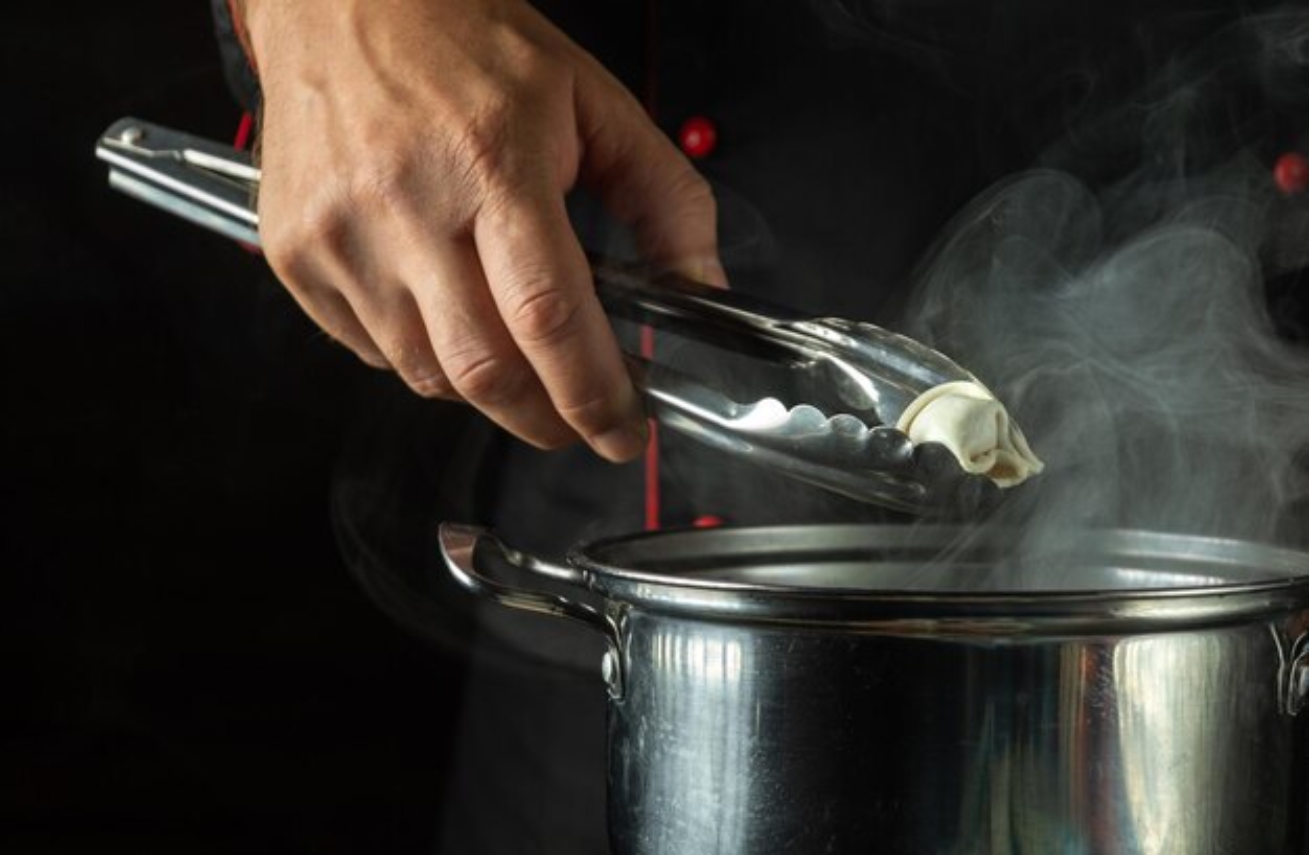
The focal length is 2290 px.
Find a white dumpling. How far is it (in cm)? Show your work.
Position in the image: (971, 431)
Endpoints: (916, 398), (1038, 471)
Apparent size = √((1038 − 916)² + (471 − 398)²) = 142 px
Actual size ≈ 3.6 cm
Depth = focal length × actual size ÷ apparent size = 2290 × 3.6 ÷ 142 = 58.1 cm
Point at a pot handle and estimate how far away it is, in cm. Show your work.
Position in the image: (494, 552)
Endpoints: (438, 538), (617, 632)
Apparent size = √((617 − 438)² + (632 − 538)²) = 202 px
Actual size ≈ 5.3 cm
Depth = focal length × actual size ÷ apparent size = 2290 × 5.3 ÷ 202 = 60.1 cm
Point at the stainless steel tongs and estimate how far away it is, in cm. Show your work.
Position in the image: (762, 345)
Endpoints: (103, 139), (994, 490)
Apparent size = √((994 − 103)² + (490 − 139)²) = 958 px
Actual size ≈ 26.1 cm
Depth = focal length × actual size ÷ apparent size = 2290 × 26.1 ÷ 958 = 62.4 cm
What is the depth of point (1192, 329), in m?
0.736
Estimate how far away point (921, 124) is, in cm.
79.7
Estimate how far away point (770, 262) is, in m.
0.833
